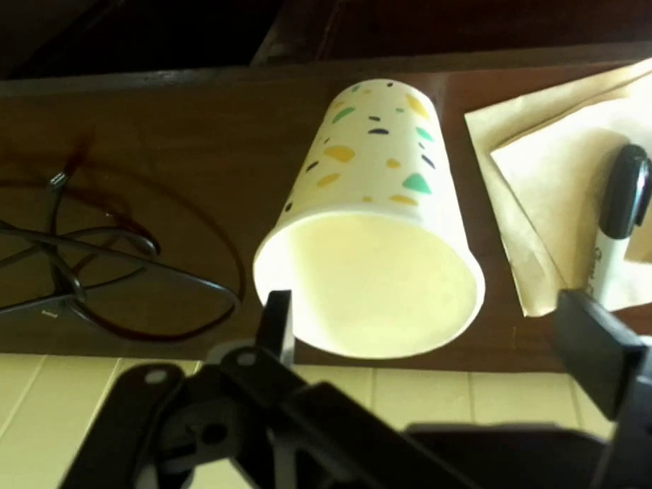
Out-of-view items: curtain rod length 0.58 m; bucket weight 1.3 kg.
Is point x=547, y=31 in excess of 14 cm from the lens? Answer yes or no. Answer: yes
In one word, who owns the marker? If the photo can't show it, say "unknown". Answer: Unknown
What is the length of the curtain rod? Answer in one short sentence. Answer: The curtain rod is 0.58 m long.
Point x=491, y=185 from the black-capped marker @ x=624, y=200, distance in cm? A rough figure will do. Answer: 6 cm
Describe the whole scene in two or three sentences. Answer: A pale cup with yellow, green and dark spots lies on a dark brown surface, with its open end facing the camera. A tangled black cable is on the left, and a marker rests on tan paper on the right. Black gripper parts show along the bottom of the view, in front of a pale, lined surface.
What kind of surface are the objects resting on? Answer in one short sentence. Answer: They are resting on a dark brown surface that looks like wood.
